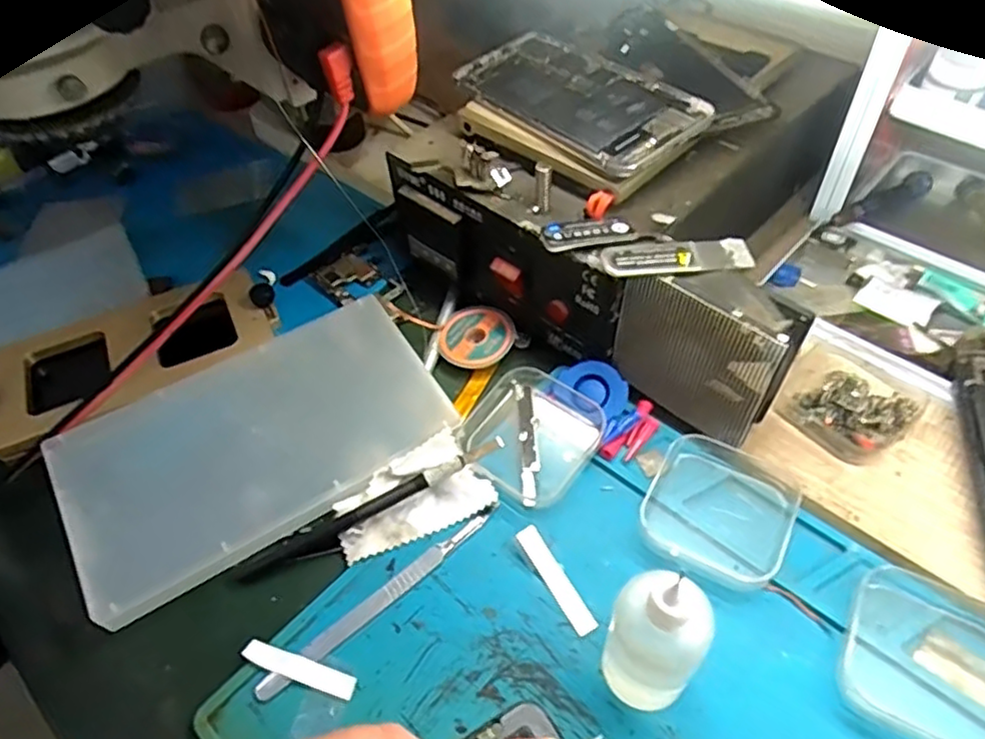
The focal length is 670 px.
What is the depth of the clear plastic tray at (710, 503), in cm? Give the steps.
Opposite edges: (647, 487), (788, 547)
Real size ≈ 7.2 cm
Apparent size = √((788 − 647)² + (547 − 487)²) = 153 px
Distance from the camera = focal length × real size / apparent size = 670 × 7.2 / 153 = 31.5 cm
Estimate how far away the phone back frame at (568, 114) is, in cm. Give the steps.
Opposite edges: (454, 75), (714, 116)
Real size ≈ 14.1 cm
Apparent size = √((714 − 454)² + (116 − 75)²) = 263 px
Distance from the camera = focal length × real size / apparent size = 670 × 14.1 / 263 = 35.9 cm
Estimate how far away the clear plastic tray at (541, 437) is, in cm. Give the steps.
Opposite edges: (573, 388), (497, 487)
Real size ≈ 6.4 cm
Apparent size = √((573 − 497)² + (487 − 388)²) = 125 px
Distance from the camera = focal length × real size / apparent size = 670 × 6.4 / 125 = 34.3 cm
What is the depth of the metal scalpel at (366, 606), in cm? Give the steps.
Opposite edges: (255, 697), (487, 516)
Real size ≈ 13.3 cm
Apparent size = √((487 − 255)² + (697 − 516)²) = 294 px
Distance from the camera = focal length × real size / apparent size = 670 × 13.3 / 294 = 30.3 cm
